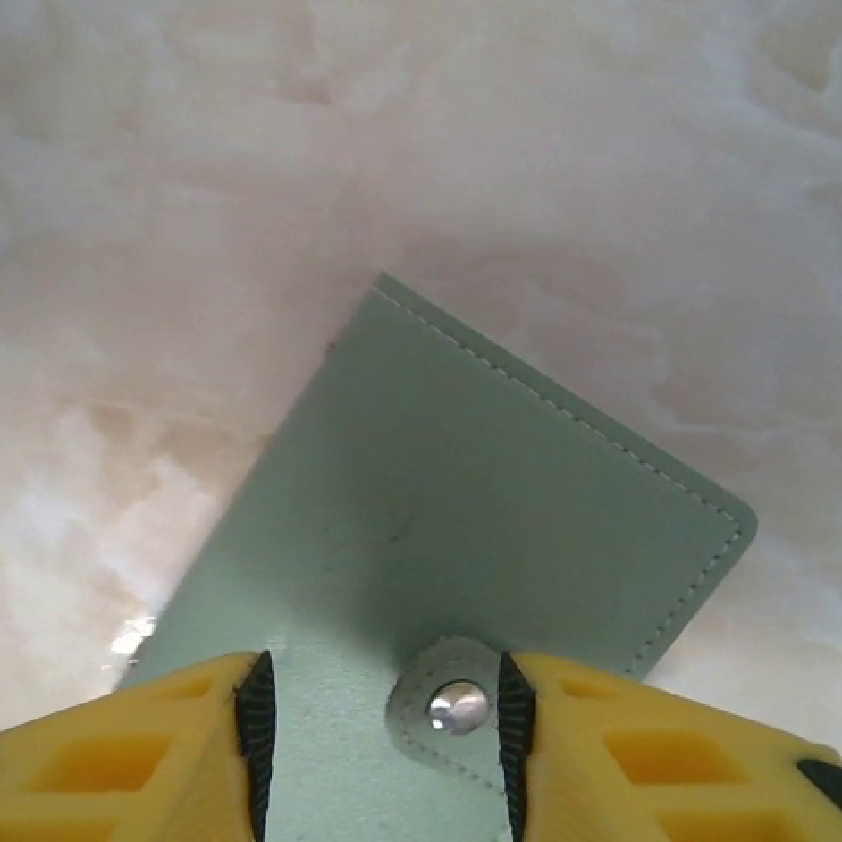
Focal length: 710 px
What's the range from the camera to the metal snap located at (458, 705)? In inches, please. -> 4.7 inches.
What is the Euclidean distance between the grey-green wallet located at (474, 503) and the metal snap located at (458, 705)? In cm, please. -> 3.4 centimeters.
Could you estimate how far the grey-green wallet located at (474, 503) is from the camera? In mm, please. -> 119 millimeters.
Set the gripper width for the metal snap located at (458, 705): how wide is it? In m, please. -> 0.010 meters.
